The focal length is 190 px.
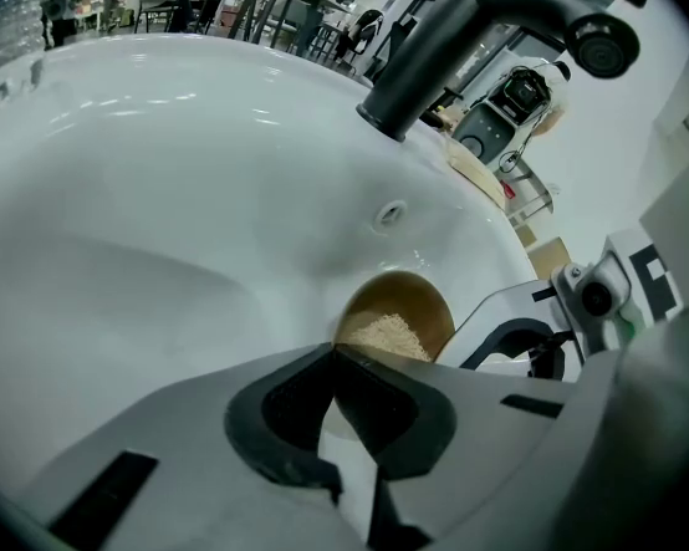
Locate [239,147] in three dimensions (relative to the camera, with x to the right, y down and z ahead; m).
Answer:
(-0.047, -0.056, 0.065)

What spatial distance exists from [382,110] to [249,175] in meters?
0.105

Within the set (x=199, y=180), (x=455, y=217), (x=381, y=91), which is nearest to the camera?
(x=199, y=180)

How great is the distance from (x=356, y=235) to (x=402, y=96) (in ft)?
0.344

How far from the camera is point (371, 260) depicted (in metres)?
0.146

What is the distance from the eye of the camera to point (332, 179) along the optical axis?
9.9 cm

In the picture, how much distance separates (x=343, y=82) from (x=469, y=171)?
0.638 ft

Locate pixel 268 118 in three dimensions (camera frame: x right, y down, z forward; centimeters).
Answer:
(-3.8, -7.8, 7.1)

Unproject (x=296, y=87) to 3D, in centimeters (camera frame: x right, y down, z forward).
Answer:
(-2.9, -11.7, 8.2)

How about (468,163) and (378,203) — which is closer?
(378,203)

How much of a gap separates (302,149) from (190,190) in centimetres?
5.8

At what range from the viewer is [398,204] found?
13.5 centimetres

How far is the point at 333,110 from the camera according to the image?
0.096 m

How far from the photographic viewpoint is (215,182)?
0.205 ft

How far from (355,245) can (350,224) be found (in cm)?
1.7

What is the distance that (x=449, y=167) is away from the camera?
0.182 m

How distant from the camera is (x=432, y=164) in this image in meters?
0.155

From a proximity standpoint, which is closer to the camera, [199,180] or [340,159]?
[199,180]

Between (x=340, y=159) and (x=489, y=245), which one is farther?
(x=489, y=245)

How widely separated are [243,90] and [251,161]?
4.5 centimetres

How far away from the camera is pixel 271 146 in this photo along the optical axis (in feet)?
0.241

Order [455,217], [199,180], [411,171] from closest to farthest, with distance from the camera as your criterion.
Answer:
[199,180] < [411,171] < [455,217]

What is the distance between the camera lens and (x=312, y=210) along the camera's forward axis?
10.2 cm
